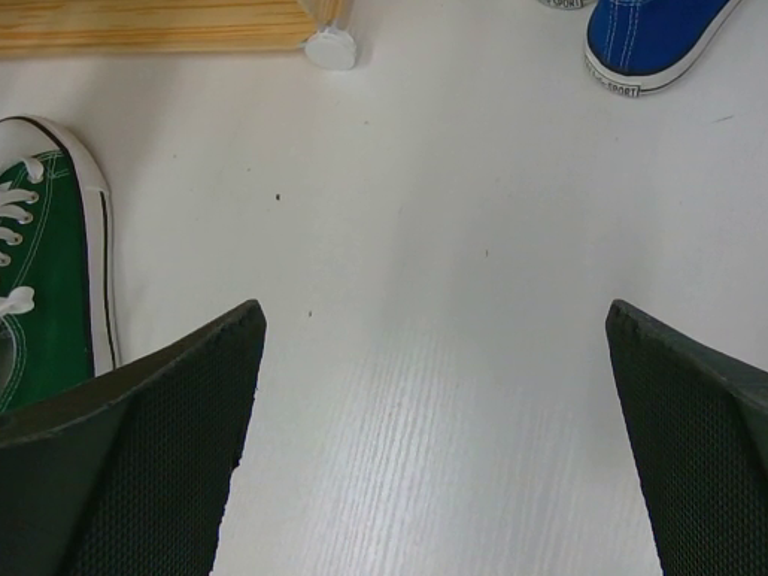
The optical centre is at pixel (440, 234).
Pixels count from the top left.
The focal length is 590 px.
How is the white round corner connector positioned relative to the gripper's fingertips? Answer with x, y, z in mm, where the camera axes are x right, y down, z forward. Answer: (-74, -152, 260)
Express the location of the green sneaker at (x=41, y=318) relative to the camera as a 3D vector in mm, with the axes being x right, y down, z forward. Answer: (-252, 53, 363)
